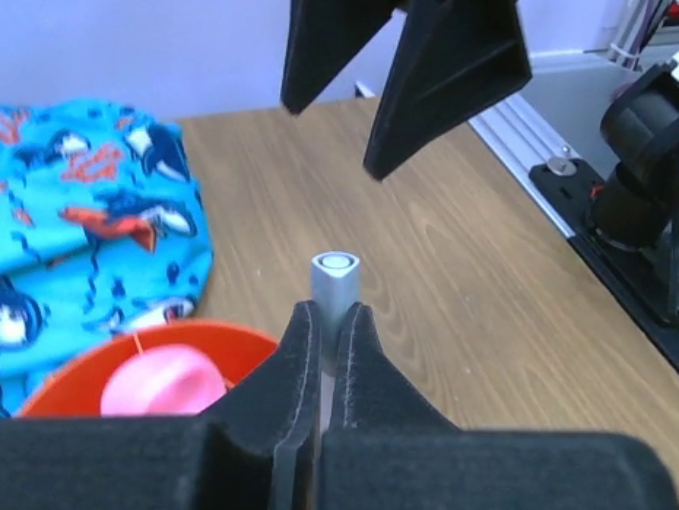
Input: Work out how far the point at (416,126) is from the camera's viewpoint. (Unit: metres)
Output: In camera coordinates, the point at (416,126) has a depth of 0.238 metres.
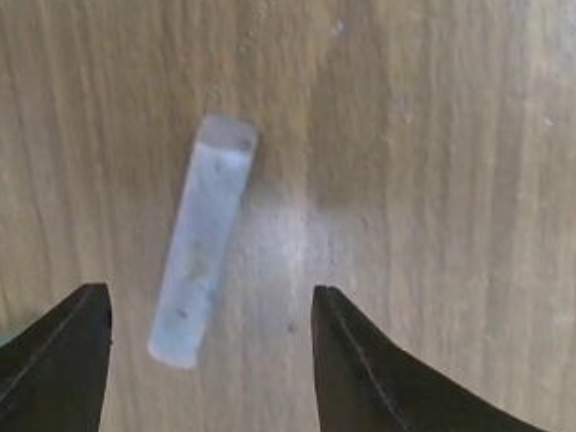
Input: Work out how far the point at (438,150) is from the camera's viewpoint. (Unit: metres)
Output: In camera coordinates, the point at (438,150) has a depth of 0.165 metres.
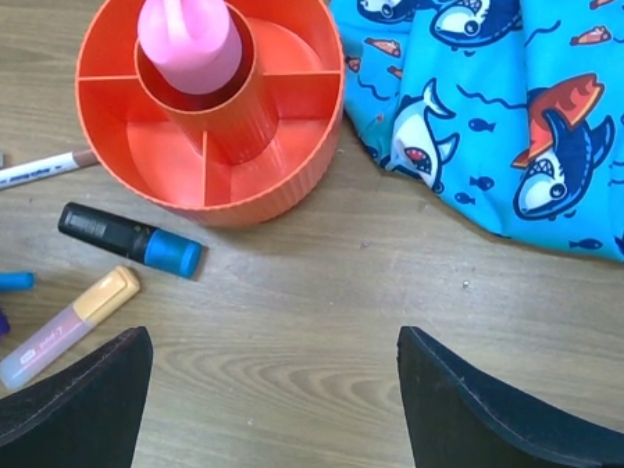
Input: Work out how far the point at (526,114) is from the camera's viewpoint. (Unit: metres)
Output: In camera coordinates, the point at (526,114) has a depth of 0.341 metres.
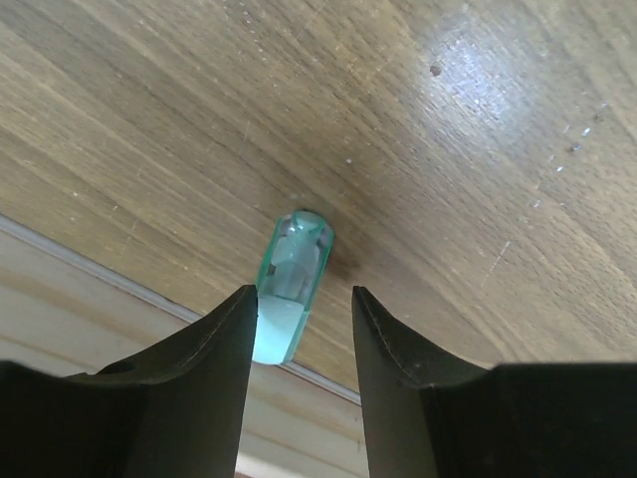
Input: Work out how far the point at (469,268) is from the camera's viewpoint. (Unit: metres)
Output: In camera coordinates, the point at (469,268) has a depth of 0.150 metres.
